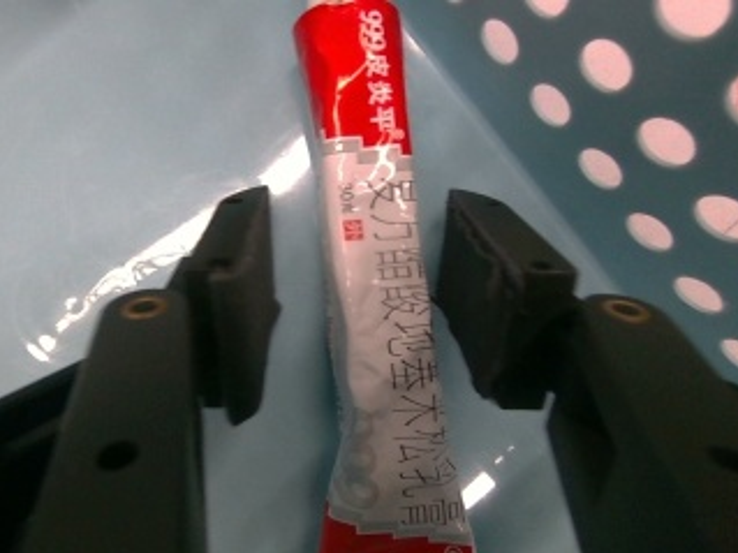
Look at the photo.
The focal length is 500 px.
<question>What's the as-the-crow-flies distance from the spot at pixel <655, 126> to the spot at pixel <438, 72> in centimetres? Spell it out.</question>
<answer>five centimetres</answer>
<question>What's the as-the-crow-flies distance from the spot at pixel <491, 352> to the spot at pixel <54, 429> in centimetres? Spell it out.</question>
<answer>seven centimetres</answer>
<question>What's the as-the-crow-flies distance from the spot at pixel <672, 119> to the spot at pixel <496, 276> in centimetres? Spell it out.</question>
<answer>three centimetres</answer>
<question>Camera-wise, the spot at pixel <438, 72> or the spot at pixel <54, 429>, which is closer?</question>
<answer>the spot at pixel <54, 429></answer>
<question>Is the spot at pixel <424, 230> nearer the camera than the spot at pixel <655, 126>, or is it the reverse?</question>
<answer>the spot at pixel <655, 126></answer>
